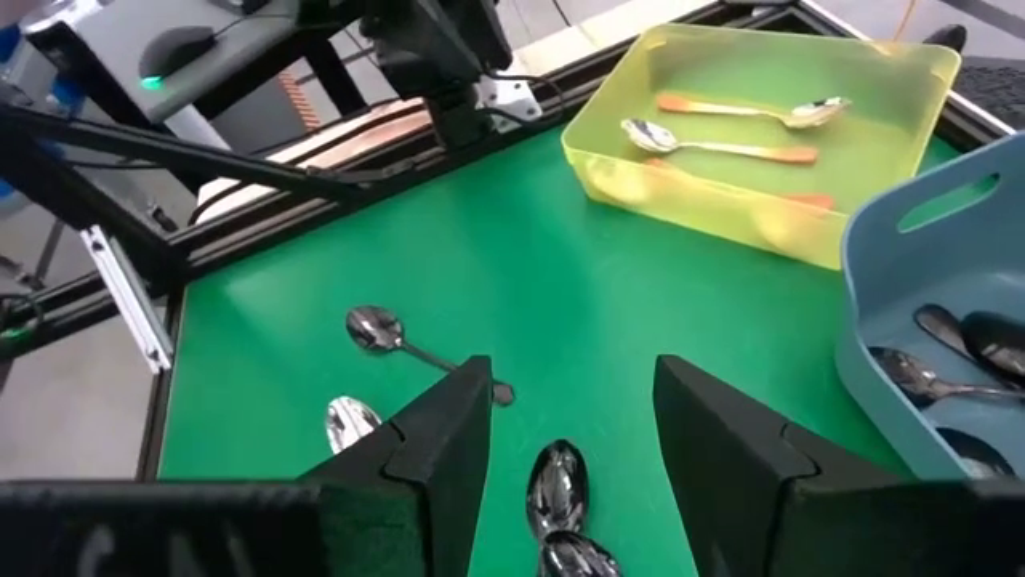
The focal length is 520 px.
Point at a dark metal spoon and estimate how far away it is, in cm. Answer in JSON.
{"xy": [556, 488], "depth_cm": 32.4}
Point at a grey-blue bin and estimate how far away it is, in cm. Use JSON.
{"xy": [948, 263], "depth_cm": 33.6}
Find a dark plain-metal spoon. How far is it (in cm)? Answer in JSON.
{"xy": [923, 387], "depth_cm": 31.3}
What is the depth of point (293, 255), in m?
0.556
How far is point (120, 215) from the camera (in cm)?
50.5
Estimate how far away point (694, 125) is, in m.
0.506
